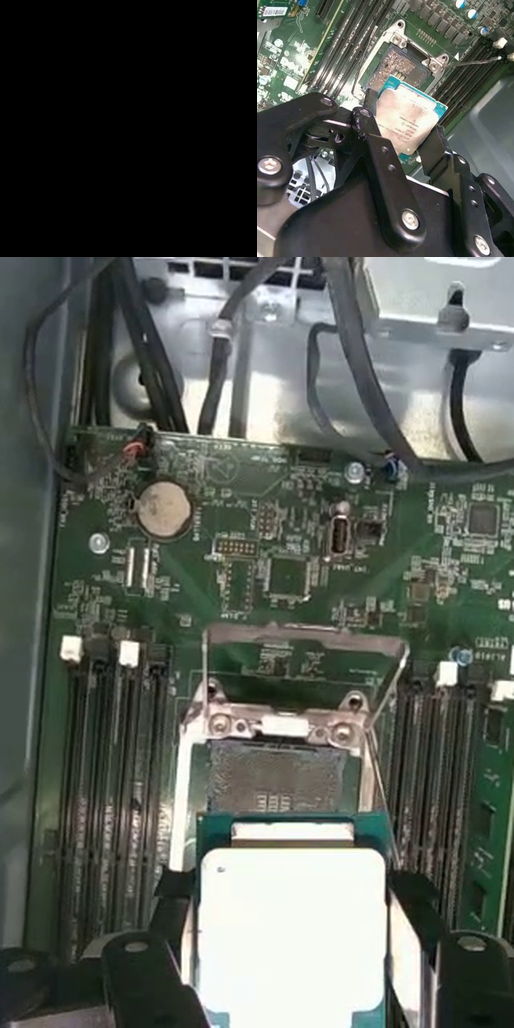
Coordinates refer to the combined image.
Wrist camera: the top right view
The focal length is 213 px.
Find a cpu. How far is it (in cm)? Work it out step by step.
Pixel: (405, 120)
Edges: (378, 99), (427, 135)
Size in the image = √((427 − 378)² + (135 − 99)²) = 61 px
Real size ≈ 4.4 cm
Distance from the camera = focal length × real size / size in the image = 213 × 4.4 / 61 = 15.4 cm
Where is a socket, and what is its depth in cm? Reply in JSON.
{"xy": [396, 66], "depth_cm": 22.5}
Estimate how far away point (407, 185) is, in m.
0.077
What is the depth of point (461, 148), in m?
0.229
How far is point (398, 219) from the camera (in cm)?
6.1
